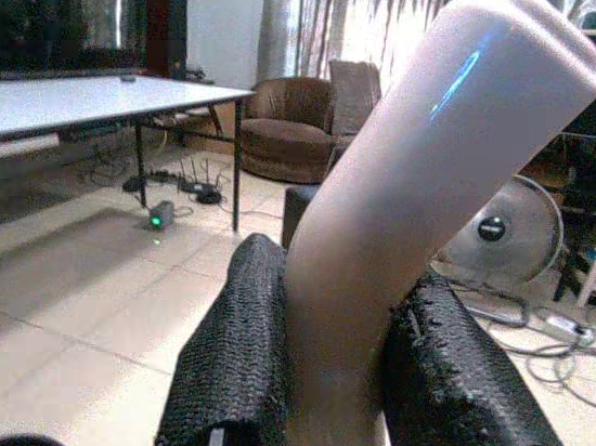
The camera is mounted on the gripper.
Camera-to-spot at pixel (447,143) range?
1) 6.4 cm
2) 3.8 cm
1)
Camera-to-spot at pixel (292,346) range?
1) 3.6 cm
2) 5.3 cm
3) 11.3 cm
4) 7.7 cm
4)
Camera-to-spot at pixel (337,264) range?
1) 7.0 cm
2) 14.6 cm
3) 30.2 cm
1)
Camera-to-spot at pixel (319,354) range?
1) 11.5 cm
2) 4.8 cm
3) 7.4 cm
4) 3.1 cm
3)
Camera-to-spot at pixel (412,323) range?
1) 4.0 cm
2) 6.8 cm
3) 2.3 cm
2)
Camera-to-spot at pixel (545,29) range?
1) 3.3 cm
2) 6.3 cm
2)
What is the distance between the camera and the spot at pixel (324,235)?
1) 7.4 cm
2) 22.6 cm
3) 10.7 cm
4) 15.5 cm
1)
